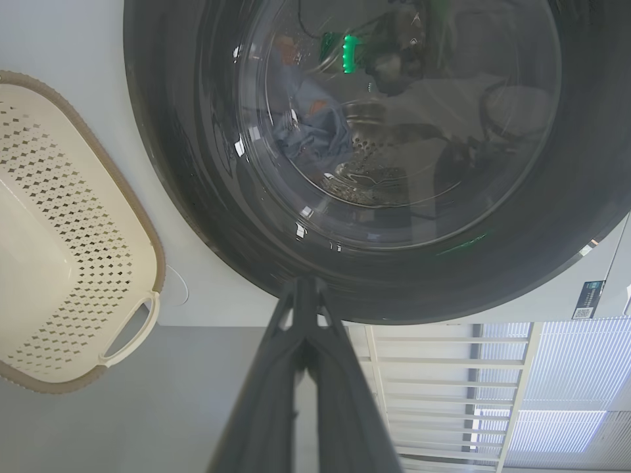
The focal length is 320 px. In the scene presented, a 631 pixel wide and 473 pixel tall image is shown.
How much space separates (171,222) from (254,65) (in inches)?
8.77

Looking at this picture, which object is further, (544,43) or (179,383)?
(179,383)

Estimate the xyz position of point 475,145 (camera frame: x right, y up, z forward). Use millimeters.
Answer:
(154, 88, 306)

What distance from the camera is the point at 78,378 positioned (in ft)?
1.063

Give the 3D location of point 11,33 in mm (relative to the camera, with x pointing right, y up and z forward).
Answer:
(-312, 209, 303)

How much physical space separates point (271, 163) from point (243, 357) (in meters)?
0.606

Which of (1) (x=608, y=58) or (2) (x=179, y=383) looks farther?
(2) (x=179, y=383)

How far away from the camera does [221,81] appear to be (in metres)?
0.286

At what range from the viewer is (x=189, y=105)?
0.284 metres

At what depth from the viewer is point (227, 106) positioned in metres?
0.301

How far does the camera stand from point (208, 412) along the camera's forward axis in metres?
0.662

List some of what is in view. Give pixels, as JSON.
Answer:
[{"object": "drum", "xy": [360, 177]}]

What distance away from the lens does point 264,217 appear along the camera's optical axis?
0.352 meters

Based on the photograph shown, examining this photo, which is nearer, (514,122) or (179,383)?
(514,122)

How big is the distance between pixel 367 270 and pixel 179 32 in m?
0.286

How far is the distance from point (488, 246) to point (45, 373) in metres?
0.476

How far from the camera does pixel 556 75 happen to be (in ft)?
0.803

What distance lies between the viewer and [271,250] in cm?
35.9
